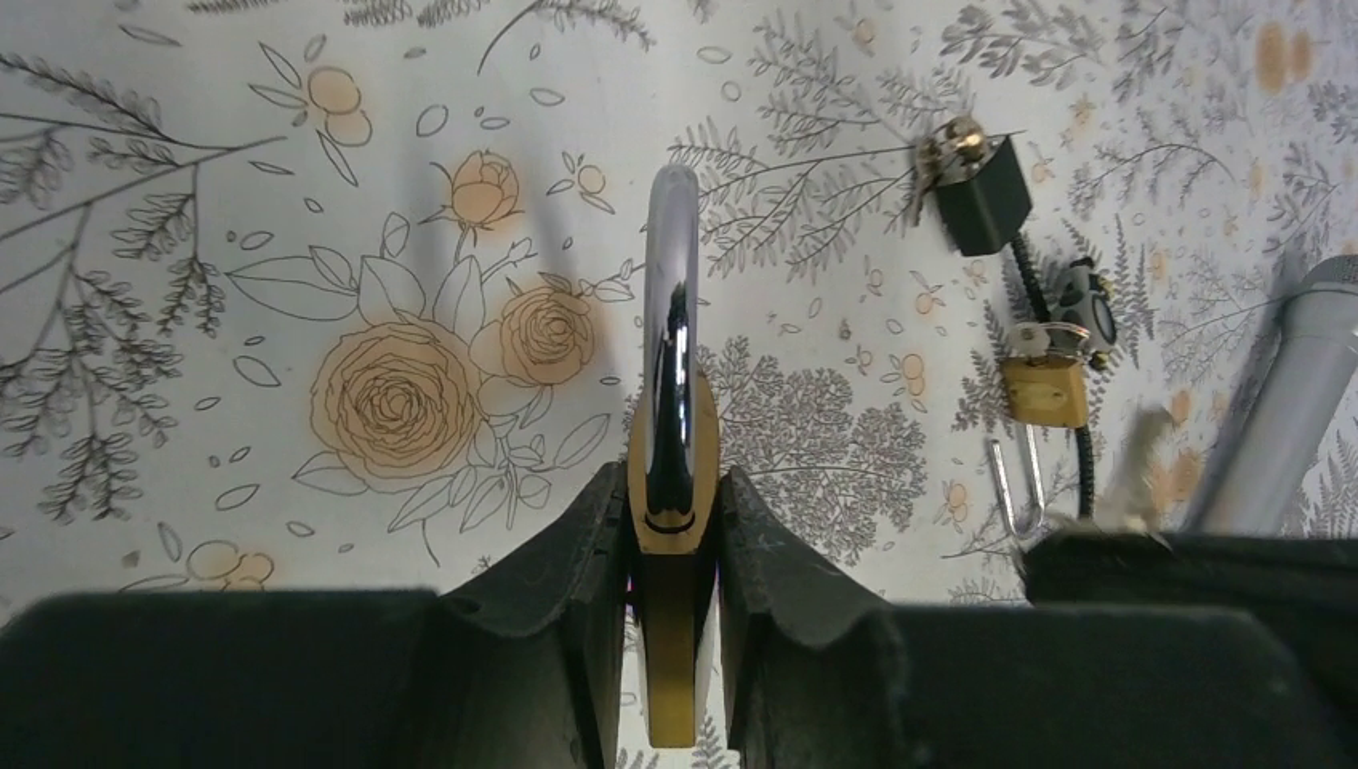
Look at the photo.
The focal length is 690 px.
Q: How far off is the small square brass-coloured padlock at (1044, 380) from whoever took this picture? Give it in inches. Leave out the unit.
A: 10.6
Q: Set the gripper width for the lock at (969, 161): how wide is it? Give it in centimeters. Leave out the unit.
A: 3.4
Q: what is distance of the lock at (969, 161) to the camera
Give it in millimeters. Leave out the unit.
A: 243
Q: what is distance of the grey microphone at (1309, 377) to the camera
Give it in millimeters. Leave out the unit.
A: 382
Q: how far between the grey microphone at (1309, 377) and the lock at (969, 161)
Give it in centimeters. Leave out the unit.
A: 29.5
